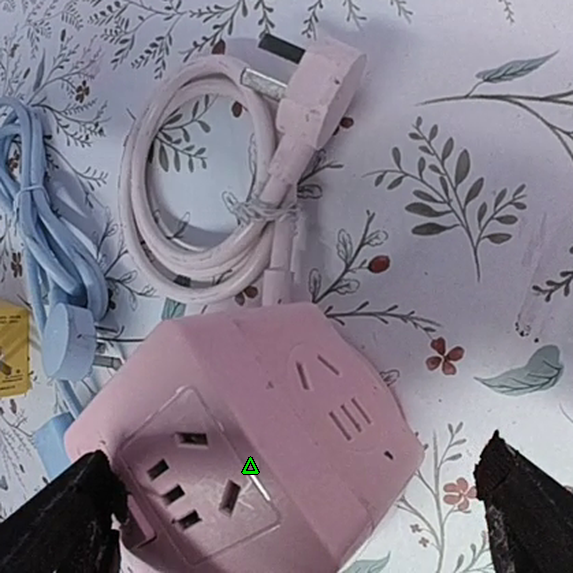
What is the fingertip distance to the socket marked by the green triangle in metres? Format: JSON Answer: {"result_m": 0.022}
